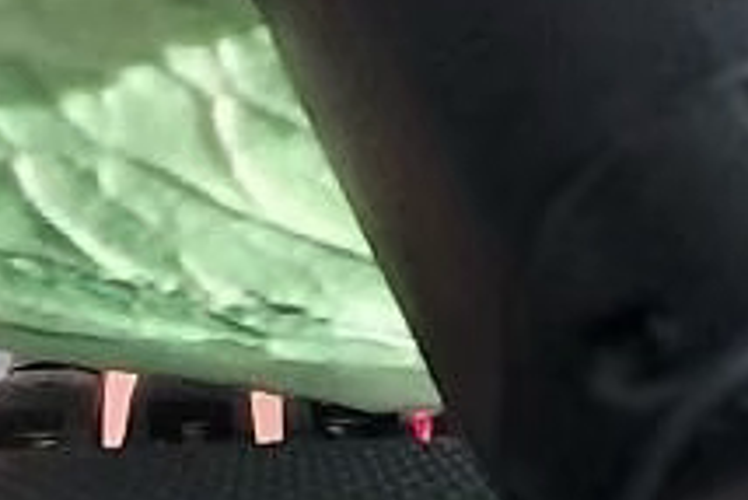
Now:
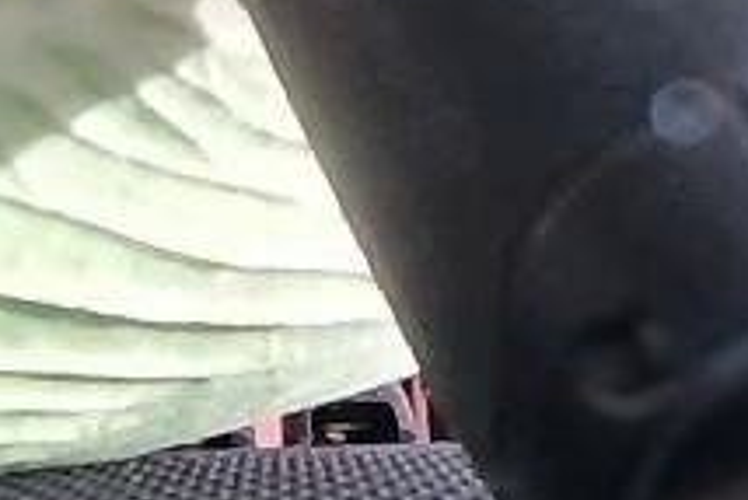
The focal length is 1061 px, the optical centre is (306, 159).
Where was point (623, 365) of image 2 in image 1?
on the gripper
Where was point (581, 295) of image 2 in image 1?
on the gripper
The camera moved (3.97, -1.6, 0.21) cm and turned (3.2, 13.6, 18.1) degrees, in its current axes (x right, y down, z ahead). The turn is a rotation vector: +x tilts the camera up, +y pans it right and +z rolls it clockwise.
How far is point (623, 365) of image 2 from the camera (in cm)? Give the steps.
Match in image 1: it moves with the camera, so can't triangulate
Estimated depth ≈ 5.7 cm
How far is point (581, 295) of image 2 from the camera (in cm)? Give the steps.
Match in image 1: it moves with the camera, so can't triangulate
Estimated depth ≈ 5.8 cm
